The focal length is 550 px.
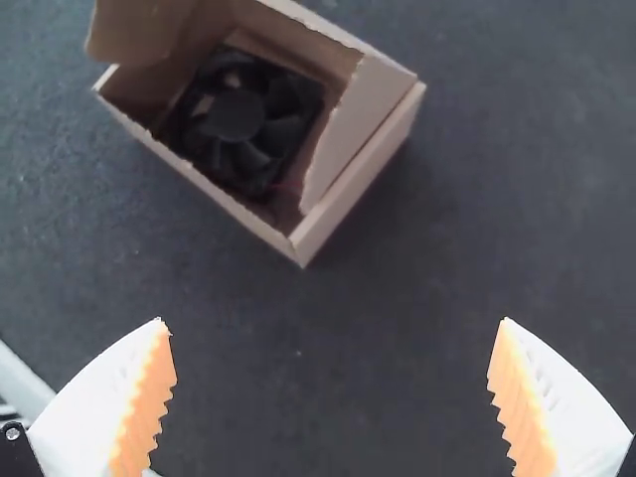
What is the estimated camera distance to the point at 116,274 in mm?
383

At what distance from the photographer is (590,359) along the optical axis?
1.211 ft

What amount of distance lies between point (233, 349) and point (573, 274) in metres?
0.260

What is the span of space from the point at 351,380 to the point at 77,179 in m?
0.264

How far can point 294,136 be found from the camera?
0.380 m

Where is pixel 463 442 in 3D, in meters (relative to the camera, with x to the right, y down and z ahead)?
(0.099, 0.138, 0.360)

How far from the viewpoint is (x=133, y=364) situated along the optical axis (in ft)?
0.401

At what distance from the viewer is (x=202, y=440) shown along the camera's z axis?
0.361 m

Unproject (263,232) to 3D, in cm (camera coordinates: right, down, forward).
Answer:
(-3.9, -1.2, 34.5)

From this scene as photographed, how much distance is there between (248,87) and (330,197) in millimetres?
134

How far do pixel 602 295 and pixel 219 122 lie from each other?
320 mm

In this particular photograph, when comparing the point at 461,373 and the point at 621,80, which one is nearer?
the point at 461,373

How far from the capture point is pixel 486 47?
0.416 metres

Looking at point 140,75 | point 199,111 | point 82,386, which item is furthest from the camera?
point 199,111

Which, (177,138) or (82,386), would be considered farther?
(177,138)

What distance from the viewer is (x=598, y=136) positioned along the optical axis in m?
0.402

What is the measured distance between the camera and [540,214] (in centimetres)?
39.0

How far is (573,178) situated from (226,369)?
304mm

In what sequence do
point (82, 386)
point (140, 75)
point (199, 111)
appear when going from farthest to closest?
point (199, 111)
point (140, 75)
point (82, 386)

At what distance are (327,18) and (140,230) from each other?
0.228 meters

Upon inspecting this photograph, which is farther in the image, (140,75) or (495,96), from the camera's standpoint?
(495,96)

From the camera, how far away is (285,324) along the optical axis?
0.376 metres

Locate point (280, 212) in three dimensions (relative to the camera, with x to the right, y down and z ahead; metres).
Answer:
(-0.032, -0.027, 0.389)
